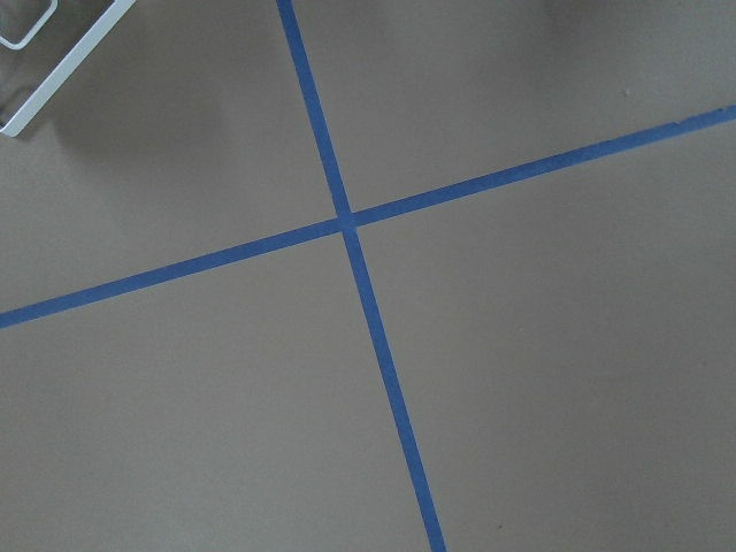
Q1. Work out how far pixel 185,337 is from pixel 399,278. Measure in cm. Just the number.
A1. 15

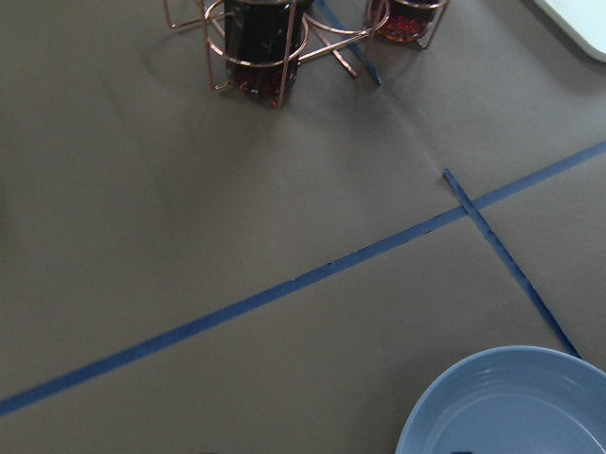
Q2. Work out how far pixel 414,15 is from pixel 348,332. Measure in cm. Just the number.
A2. 28

